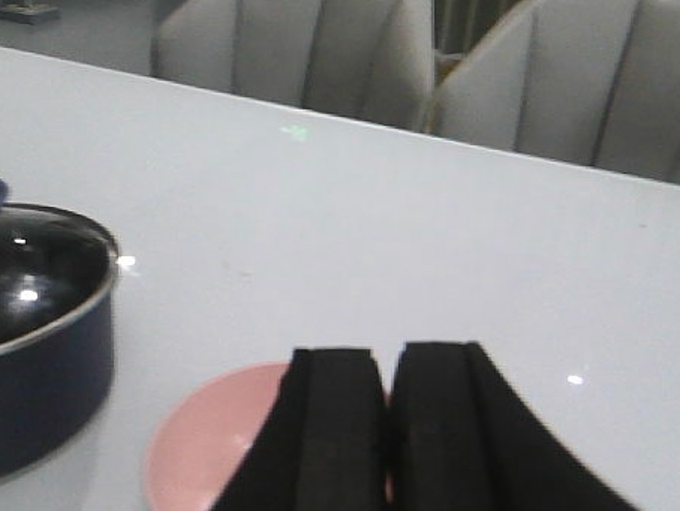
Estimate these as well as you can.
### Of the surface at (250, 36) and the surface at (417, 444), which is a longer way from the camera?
surface at (250, 36)

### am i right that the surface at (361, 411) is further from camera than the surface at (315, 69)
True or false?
false

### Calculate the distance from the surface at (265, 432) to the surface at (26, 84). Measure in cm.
100.0

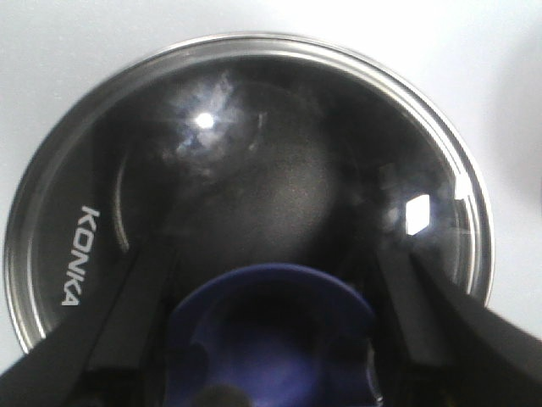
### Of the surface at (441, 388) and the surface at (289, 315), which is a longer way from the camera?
surface at (289, 315)

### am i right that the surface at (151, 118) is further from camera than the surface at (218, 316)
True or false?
true

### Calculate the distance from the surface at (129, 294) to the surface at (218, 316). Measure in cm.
2.3

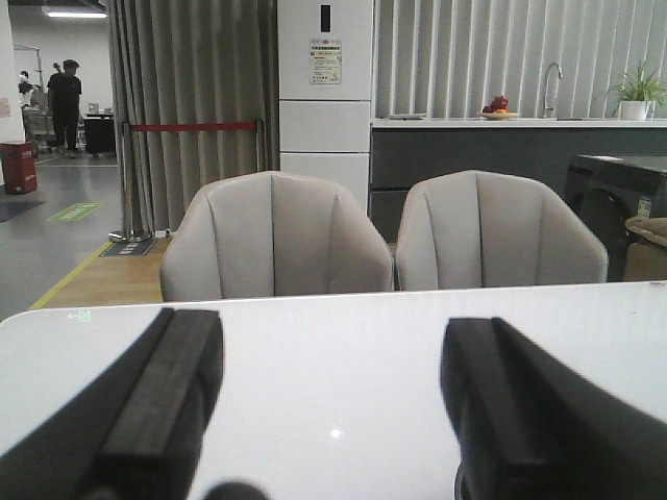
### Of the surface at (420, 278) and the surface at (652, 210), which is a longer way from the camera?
surface at (652, 210)

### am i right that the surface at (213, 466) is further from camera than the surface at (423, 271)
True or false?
false

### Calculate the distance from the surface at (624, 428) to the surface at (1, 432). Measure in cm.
61.7

